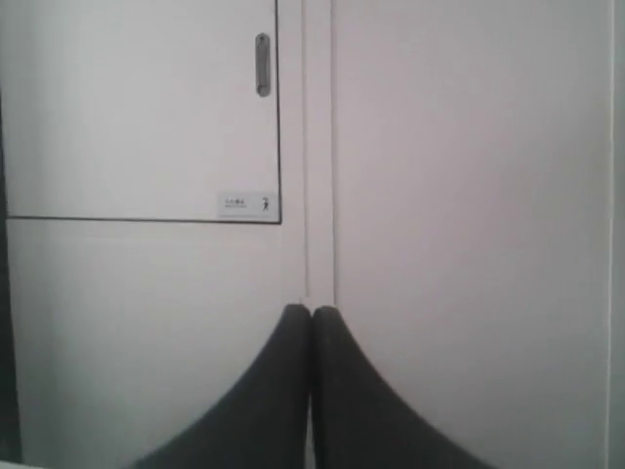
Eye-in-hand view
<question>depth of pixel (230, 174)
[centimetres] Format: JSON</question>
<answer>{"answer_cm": 114.8}</answer>
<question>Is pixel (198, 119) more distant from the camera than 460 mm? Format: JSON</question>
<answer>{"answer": true}</answer>
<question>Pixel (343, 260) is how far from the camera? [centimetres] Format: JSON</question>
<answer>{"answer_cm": 110.0}</answer>
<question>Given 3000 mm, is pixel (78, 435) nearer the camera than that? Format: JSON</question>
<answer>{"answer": true}</answer>
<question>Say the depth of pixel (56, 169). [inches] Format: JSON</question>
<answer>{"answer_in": 49.3}</answer>
